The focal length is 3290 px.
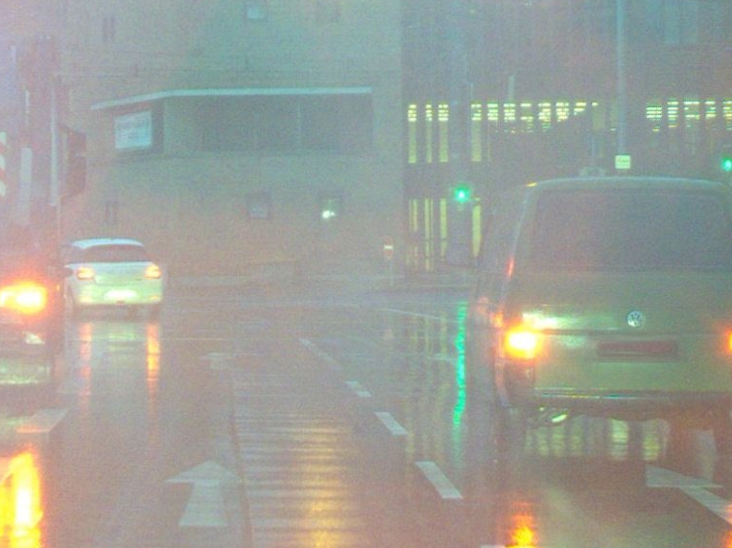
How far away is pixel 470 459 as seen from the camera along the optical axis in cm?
2182

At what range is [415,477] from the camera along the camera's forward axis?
851 inches

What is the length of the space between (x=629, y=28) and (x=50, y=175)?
28.1m

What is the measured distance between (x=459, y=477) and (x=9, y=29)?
9436 mm

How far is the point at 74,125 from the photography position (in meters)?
29.5

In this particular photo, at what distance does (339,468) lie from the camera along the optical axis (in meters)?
21.3

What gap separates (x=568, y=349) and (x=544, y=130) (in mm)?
35418

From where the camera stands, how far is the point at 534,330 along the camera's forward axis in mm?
21626

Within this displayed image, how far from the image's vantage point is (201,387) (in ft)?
97.2

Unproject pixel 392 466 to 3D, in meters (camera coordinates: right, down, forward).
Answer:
(0.18, 1.26, 21.65)

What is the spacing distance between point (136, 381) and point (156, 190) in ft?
5.64

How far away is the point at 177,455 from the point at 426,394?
26.8 feet

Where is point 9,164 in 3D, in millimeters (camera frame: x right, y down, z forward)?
(-3199, -977, 29469)

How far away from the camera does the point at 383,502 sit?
21.5 m

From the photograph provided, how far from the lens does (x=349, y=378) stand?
2161 centimetres

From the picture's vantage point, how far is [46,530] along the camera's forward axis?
2902cm

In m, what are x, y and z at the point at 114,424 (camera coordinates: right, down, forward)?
(-2.25, 1.34, 29.47)
